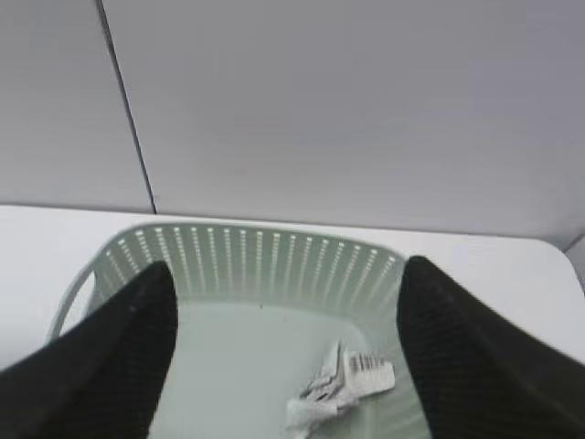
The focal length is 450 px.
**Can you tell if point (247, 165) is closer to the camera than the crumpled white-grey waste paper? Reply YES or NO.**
NO

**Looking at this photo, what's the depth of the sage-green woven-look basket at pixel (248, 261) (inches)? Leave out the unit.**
12.5

